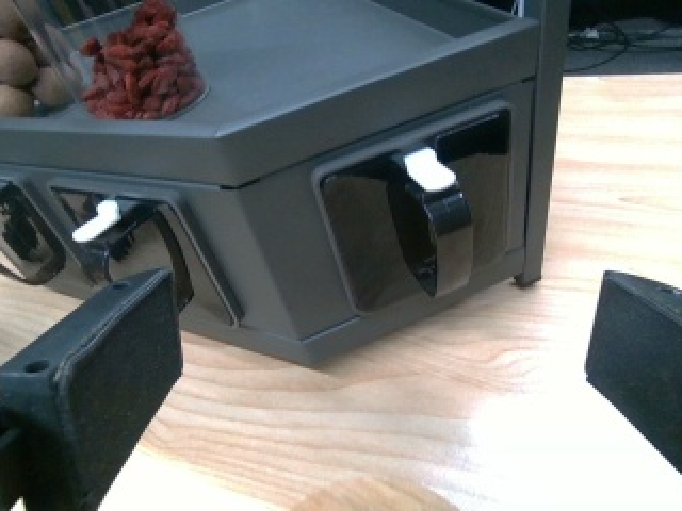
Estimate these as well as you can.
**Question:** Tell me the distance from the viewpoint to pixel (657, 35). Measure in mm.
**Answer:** 1709

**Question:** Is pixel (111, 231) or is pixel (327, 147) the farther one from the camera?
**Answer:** pixel (111, 231)

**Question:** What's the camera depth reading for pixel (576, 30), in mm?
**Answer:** 1829

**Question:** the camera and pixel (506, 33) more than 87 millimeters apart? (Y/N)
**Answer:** Y

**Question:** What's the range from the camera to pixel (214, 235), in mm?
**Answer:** 191

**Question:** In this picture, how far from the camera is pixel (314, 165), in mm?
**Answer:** 170

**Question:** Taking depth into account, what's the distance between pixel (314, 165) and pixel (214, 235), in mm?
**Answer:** 54

